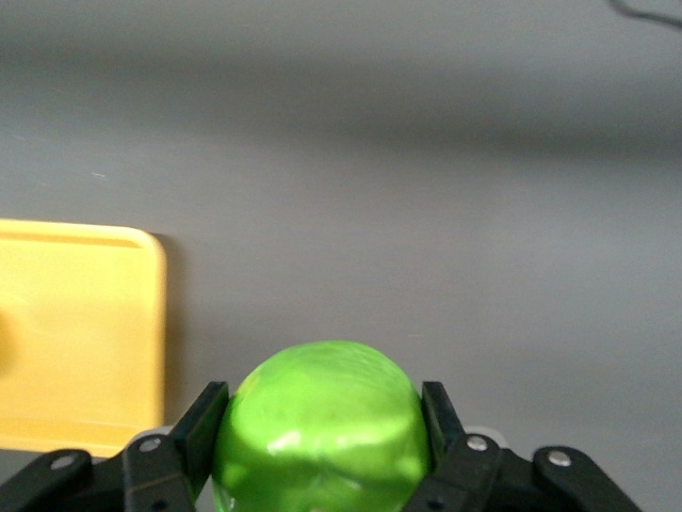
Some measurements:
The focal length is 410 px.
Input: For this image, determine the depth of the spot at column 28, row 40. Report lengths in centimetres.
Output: It's roughly 46.8 cm from the lens.
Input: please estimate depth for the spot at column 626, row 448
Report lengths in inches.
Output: Somewhere near 18.3 in.
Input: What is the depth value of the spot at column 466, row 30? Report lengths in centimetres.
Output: The camera is 44.1 cm from the spot at column 466, row 30.
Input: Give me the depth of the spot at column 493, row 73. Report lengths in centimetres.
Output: Looks like 44.3 cm.
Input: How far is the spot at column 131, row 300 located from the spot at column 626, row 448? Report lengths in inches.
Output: I'd say 23.4 in.
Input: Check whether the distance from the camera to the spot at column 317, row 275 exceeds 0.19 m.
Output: Yes
